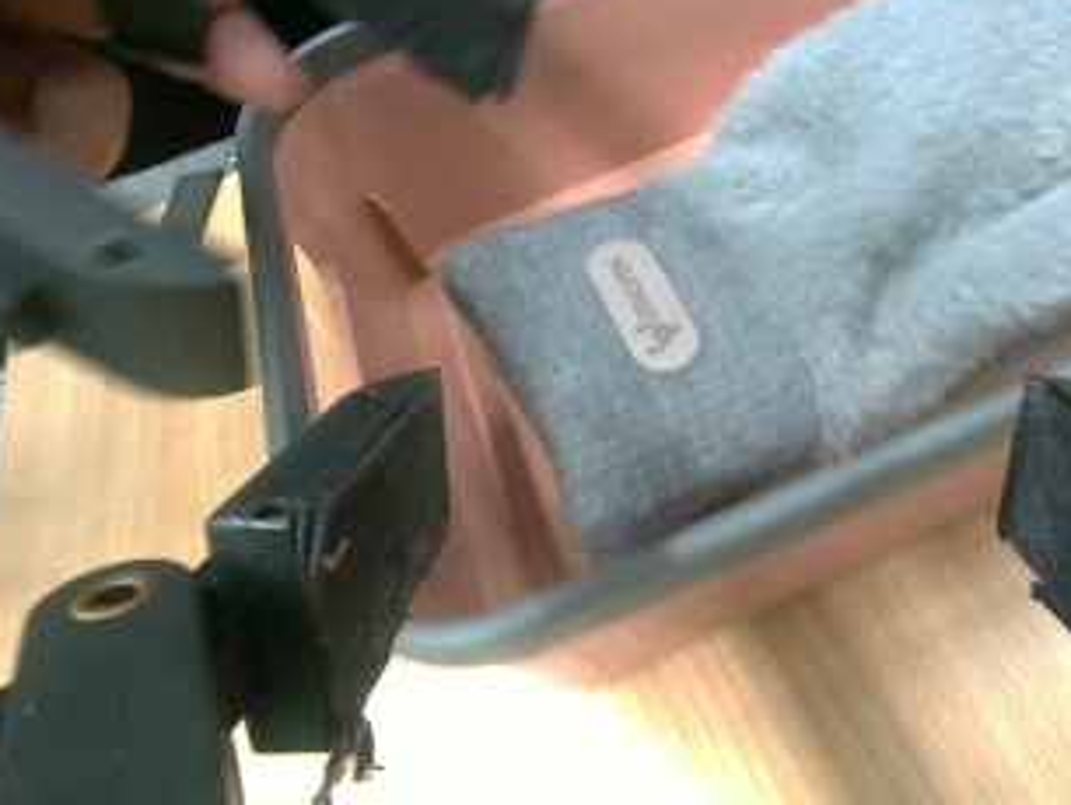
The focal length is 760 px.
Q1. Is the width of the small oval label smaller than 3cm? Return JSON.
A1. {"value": true}

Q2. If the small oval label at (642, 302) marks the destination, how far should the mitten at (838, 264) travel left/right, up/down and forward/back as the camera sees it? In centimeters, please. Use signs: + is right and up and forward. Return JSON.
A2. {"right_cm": -4.7, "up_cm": -1.0, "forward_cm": -0.8}

